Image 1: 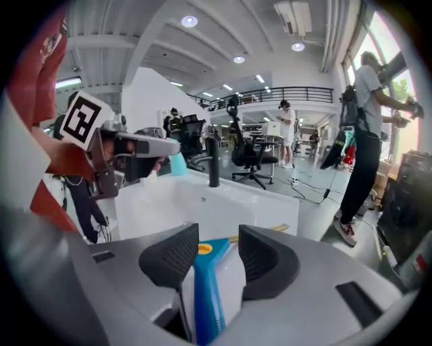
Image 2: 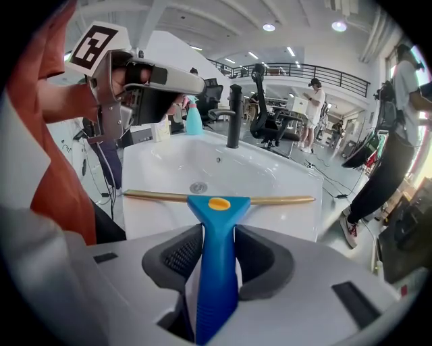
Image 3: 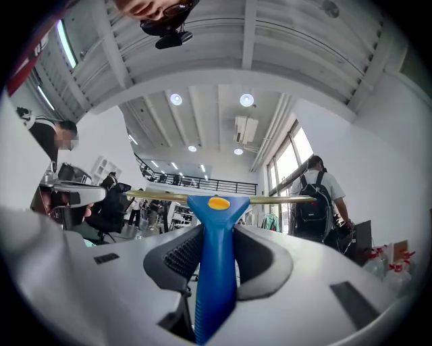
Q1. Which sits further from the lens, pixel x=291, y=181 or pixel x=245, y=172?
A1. pixel x=245, y=172

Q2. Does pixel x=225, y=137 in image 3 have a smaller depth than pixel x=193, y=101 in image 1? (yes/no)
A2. no

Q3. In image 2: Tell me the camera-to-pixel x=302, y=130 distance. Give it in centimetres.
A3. 207.5 cm

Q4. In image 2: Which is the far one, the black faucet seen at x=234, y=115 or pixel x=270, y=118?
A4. pixel x=270, y=118

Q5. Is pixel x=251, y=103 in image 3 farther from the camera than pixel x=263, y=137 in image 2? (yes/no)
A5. yes

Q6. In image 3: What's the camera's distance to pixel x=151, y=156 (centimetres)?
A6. 777.4 cm

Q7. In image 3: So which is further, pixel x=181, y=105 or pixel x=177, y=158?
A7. pixel x=177, y=158

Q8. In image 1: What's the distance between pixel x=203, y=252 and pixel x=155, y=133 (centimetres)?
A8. 296.3 cm

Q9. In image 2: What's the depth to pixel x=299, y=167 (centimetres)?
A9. 25.5 cm

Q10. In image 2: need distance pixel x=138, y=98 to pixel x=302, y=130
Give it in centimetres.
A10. 320.1 cm

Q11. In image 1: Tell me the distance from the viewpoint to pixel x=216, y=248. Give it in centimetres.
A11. 13.6 cm

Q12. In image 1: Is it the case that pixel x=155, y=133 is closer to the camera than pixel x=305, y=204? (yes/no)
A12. no

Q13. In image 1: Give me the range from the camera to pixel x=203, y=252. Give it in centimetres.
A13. 12.8 cm

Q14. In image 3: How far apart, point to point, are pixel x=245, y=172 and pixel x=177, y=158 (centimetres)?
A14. 523.4 cm

